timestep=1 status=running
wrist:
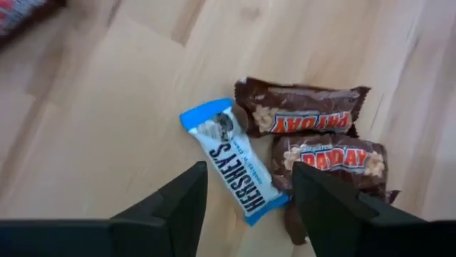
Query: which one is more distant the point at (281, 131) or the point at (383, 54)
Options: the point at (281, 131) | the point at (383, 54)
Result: the point at (383, 54)
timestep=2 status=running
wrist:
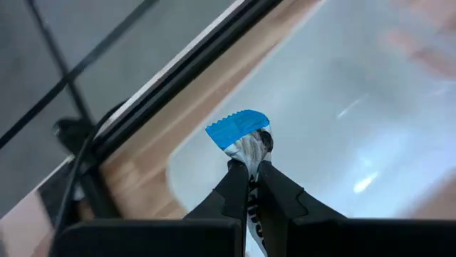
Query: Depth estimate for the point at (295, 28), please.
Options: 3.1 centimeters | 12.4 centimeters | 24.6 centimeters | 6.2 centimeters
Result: 24.6 centimeters
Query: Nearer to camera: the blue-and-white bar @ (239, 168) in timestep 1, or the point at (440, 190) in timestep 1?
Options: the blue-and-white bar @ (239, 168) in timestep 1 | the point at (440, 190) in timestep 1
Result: the blue-and-white bar @ (239, 168) in timestep 1
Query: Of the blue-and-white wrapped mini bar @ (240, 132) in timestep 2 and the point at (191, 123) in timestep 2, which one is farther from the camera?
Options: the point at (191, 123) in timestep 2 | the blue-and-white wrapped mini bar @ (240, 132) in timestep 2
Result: the point at (191, 123) in timestep 2
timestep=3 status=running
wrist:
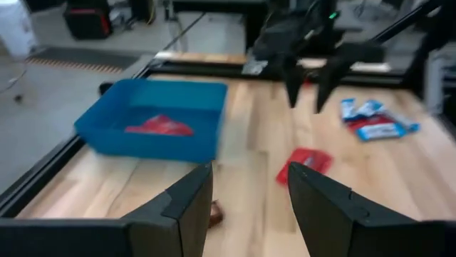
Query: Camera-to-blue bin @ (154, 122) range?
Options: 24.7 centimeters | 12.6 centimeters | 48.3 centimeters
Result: 48.3 centimeters
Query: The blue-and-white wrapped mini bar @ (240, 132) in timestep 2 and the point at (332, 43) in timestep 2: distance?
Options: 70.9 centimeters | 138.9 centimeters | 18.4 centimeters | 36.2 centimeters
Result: 18.4 centimeters
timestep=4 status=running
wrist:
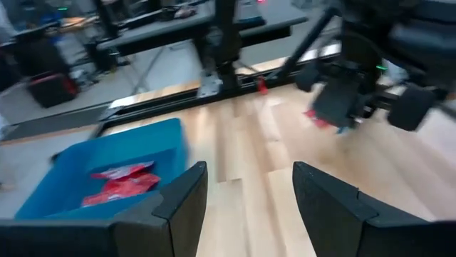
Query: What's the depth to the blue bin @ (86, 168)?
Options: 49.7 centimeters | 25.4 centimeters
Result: 49.7 centimeters
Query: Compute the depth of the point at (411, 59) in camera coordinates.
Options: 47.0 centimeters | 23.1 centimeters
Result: 23.1 centimeters
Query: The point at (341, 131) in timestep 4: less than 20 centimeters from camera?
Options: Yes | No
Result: No
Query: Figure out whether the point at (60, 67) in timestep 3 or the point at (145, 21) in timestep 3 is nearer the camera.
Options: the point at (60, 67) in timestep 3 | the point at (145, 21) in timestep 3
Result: the point at (60, 67) in timestep 3
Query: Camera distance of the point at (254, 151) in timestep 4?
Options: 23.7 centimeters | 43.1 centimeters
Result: 43.1 centimeters
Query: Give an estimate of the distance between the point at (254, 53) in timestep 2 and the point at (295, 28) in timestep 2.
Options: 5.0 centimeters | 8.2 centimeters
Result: 5.0 centimeters
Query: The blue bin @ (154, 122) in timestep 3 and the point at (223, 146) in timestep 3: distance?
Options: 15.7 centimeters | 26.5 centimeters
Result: 15.7 centimeters
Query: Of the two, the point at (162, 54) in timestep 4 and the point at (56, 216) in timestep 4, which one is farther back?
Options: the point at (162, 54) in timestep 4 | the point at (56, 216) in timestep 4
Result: the point at (162, 54) in timestep 4
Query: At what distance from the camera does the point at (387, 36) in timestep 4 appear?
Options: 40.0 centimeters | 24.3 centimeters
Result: 24.3 centimeters
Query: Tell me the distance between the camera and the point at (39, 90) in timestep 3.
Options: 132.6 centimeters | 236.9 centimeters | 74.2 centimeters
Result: 236.9 centimeters
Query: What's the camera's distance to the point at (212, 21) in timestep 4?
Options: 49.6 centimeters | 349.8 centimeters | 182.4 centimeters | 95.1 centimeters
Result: 49.6 centimeters
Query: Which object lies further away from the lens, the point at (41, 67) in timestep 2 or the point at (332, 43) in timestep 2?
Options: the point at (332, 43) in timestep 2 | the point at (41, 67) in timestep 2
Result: the point at (41, 67) in timestep 2
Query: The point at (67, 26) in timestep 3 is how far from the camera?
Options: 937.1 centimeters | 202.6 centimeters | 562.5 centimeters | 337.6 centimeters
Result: 337.6 centimeters
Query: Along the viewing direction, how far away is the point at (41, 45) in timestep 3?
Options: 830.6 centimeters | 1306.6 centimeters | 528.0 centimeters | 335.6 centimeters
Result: 335.6 centimeters
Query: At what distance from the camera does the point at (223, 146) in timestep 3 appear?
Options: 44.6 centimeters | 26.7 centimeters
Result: 44.6 centimeters
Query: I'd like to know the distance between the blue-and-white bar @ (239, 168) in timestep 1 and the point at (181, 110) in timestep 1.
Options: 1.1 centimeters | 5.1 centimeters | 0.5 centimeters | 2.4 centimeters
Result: 5.1 centimeters
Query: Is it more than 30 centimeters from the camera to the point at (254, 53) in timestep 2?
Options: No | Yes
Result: No
